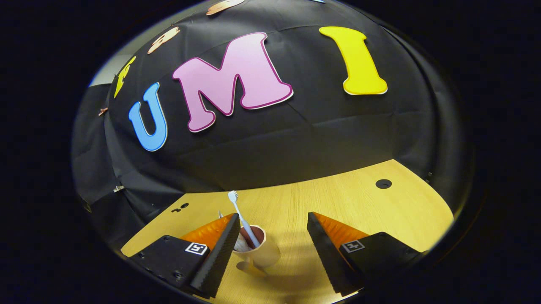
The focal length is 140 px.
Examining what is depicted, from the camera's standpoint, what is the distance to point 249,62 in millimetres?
289

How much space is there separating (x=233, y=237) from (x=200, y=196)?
63.3 centimetres

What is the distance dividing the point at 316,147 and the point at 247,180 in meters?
0.288

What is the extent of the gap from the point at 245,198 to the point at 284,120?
0.349 m

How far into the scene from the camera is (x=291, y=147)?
411 mm

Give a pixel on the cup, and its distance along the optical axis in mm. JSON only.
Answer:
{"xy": [264, 253], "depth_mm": 170}

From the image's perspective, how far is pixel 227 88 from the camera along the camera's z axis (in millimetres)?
330

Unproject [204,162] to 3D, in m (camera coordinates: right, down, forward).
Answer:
(-0.253, 0.028, 0.480)

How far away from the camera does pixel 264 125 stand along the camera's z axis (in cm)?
38.2

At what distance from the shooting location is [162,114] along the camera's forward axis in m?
0.371

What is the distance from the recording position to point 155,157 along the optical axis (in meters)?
0.488

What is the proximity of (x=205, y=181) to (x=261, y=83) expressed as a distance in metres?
0.497

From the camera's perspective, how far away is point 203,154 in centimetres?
45.9

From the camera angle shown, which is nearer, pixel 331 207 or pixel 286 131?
pixel 331 207

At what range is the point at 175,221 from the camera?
1.364 feet

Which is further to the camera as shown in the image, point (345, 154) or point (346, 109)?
point (345, 154)

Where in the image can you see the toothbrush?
(241,217)

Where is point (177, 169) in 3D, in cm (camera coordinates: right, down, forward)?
(-43.8, 7.2, 52.8)
